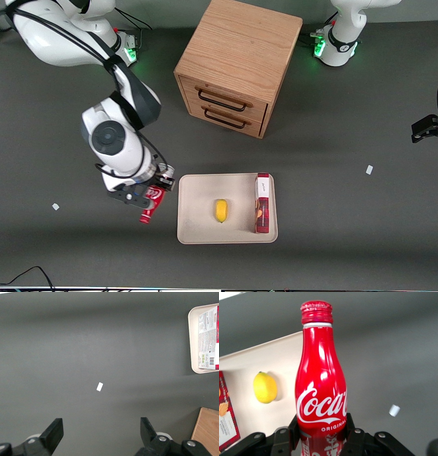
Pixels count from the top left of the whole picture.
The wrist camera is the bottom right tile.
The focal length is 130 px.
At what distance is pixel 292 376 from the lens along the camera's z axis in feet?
1.231

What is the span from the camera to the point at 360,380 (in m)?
0.370

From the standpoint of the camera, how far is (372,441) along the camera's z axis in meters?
0.100

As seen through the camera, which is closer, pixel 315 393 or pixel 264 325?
pixel 315 393

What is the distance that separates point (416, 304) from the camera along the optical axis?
1.148 ft

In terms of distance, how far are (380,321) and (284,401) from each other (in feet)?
1.145

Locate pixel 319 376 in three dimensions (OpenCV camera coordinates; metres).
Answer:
(-0.008, 0.002, 0.102)

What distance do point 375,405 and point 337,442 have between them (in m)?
0.282

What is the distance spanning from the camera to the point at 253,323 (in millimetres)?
371

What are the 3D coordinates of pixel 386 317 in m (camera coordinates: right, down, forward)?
(0.153, -0.154, 0.356)

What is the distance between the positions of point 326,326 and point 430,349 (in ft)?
1.226

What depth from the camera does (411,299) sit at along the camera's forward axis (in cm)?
35.0

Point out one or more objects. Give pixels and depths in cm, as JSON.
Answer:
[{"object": "cream-beige tray", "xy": [257, 363], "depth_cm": 37.9}, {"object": "bottle", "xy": [321, 384], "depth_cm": 10.2}]

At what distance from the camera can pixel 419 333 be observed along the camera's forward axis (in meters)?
0.354

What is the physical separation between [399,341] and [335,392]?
1.085 feet

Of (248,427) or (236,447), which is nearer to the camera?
(236,447)

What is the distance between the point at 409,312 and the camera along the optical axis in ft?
1.155

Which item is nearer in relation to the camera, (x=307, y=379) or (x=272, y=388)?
(x=307, y=379)
